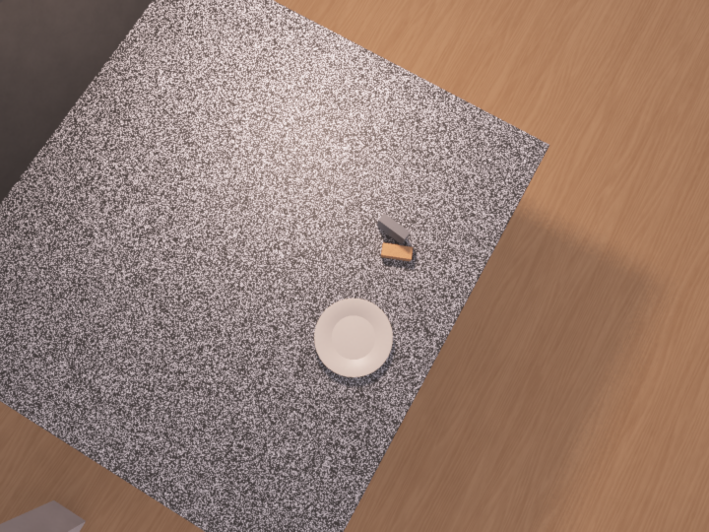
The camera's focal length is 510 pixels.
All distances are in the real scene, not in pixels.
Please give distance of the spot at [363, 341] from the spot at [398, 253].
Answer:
21.5 cm.
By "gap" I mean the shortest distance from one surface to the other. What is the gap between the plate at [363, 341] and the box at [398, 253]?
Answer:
10.9 cm.
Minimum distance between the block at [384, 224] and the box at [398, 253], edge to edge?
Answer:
0.7 cm.
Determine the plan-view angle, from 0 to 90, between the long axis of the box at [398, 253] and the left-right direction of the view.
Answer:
8°.
